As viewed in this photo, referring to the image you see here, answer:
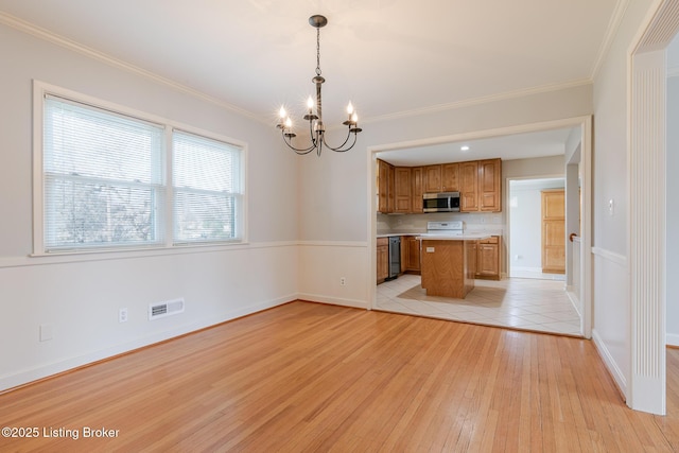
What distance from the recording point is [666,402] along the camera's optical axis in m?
2.08

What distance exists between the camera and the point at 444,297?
519 centimetres

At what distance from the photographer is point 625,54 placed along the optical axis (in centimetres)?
213

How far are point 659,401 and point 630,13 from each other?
7.85 feet

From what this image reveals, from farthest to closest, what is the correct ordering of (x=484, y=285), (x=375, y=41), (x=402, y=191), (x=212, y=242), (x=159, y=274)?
(x=402, y=191)
(x=484, y=285)
(x=212, y=242)
(x=159, y=274)
(x=375, y=41)

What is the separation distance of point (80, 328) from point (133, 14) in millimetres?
2406

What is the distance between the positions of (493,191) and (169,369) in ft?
21.3

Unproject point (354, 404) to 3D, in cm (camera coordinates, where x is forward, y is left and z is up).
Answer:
(208, -10, -113)

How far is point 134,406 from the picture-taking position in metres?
2.06

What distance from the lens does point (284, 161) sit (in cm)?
483

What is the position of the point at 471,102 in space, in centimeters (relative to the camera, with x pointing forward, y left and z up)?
(378, -153, 144)

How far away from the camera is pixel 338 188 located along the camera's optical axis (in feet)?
15.5

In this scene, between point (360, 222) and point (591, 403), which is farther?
point (360, 222)

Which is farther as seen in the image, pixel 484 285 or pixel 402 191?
pixel 402 191

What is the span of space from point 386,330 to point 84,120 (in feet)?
11.3

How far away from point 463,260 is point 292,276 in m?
2.67

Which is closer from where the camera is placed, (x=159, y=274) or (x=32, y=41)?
(x=32, y=41)

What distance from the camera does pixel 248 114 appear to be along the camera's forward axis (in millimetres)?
4195

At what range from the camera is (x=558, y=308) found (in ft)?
14.8

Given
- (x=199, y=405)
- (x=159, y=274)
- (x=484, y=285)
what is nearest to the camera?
(x=199, y=405)

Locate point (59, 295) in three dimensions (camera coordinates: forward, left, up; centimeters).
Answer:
(253, 216, -53)

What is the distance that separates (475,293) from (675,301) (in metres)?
2.66

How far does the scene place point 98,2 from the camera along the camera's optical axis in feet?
6.99
